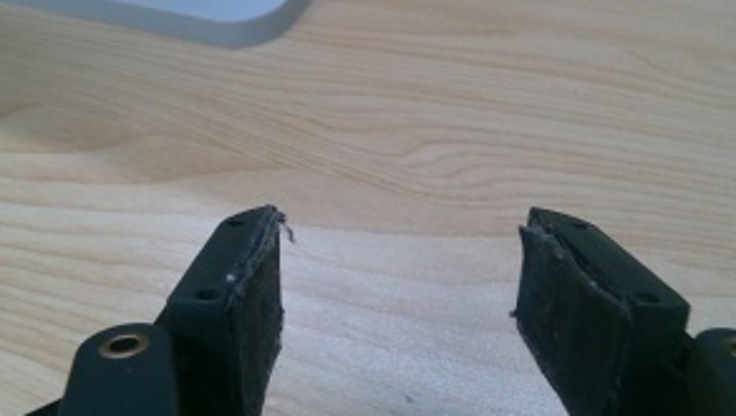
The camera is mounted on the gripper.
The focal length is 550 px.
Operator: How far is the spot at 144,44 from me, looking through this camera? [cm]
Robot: About 23.0 cm
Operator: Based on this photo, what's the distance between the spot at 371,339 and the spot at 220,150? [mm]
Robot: About 88 mm
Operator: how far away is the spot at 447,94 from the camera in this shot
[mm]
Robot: About 200 mm
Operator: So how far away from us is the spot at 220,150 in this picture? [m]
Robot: About 0.188 m
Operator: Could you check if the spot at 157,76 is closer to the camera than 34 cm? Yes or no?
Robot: Yes
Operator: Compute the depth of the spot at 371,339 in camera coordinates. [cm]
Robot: About 14.1 cm
